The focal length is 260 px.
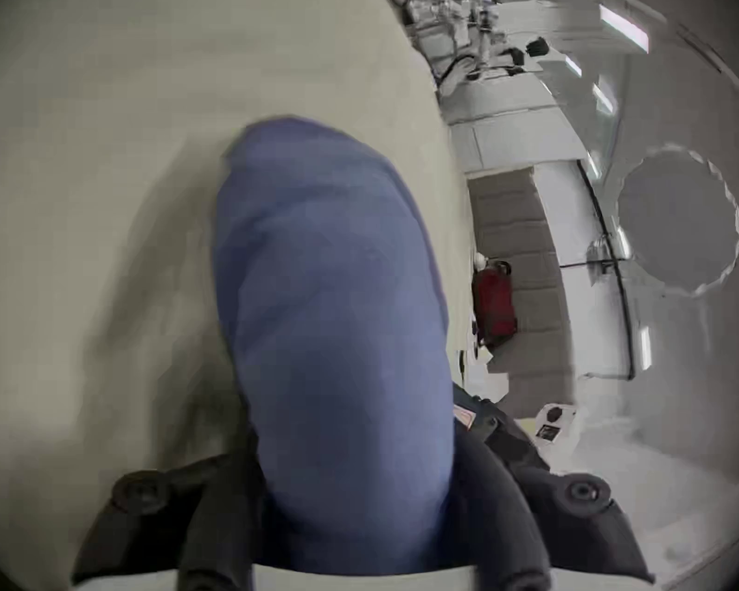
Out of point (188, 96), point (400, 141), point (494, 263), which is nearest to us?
point (188, 96)

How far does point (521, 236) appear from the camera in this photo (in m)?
0.976

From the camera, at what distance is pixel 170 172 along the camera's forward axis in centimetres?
6.9

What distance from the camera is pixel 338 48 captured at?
0.171 meters

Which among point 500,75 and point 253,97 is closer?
point 253,97

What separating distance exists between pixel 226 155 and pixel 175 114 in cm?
3.0

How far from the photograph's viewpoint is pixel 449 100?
3.004 m

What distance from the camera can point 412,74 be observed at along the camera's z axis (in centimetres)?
48.1

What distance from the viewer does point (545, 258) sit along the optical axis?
0.901 metres

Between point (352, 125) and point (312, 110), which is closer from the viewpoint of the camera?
point (312, 110)

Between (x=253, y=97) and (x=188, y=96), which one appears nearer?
(x=188, y=96)

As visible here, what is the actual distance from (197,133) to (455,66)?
2720 millimetres

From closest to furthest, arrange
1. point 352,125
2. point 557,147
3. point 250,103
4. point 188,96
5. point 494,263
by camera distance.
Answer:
point 188,96 → point 250,103 → point 352,125 → point 494,263 → point 557,147

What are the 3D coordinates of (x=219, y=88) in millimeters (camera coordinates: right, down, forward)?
(-67, -91, 79)

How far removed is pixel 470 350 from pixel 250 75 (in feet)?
2.343

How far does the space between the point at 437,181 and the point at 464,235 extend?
0.325 m

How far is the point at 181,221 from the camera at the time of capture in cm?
7.6

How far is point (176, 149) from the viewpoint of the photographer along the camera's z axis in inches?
2.71

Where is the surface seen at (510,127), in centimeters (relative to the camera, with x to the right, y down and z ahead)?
(170.1, -197.8, 241.9)

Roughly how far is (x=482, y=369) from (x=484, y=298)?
24.1 centimetres

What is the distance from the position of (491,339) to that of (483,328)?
7.8 cm

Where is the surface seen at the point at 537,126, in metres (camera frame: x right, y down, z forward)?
(1.989, -1.932, 2.236)

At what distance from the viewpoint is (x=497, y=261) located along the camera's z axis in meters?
0.943
